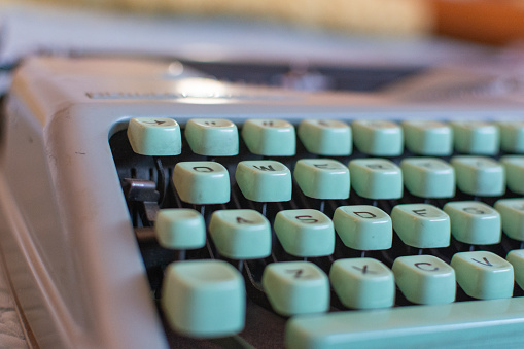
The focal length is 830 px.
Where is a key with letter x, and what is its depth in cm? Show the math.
Pixel: (362, 283)
Edge pixels: (329, 271), (394, 294)
Apparent size = √((394 − 329)² + (294 − 271)²) = 69 px
True size ≈ 1.8 cm
Distance from the camera = focal length × true size ÷ apparent size = 830 × 1.8 ÷ 69 = 21.7 cm
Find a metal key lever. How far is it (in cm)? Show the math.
Pixel: (142, 198)
Edge pixels: (132, 178), (153, 220)
Apparent size = √((153 − 132)² + (220 − 178)²) = 47 px
True size ≈ 1.3 cm
Distance from the camera = focal length × true size ÷ apparent size = 830 × 1.3 ÷ 47 = 23.0 cm
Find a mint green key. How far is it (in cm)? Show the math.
Pixel: (204, 299)
Edge pixels: (164, 281), (244, 316)
Apparent size = √((244 − 164)² + (316 − 281)²) = 87 px
True size ≈ 2.0 cm
Distance from the camera = focal length × true size ÷ apparent size = 830 × 2.0 ÷ 87 = 19.1 cm
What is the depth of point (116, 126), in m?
0.244
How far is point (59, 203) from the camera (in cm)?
21.7
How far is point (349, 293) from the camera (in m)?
0.212
